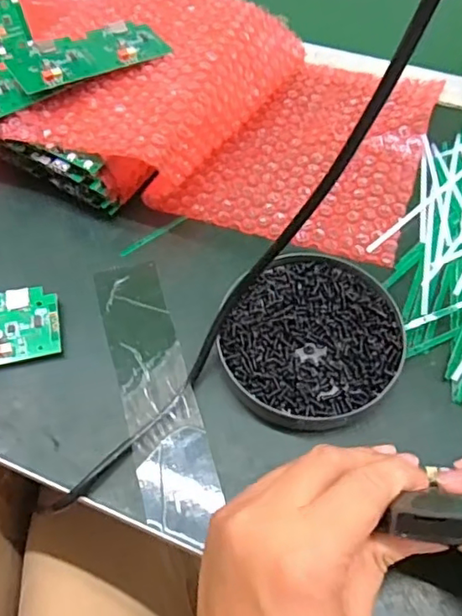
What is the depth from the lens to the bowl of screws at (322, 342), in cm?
35.9
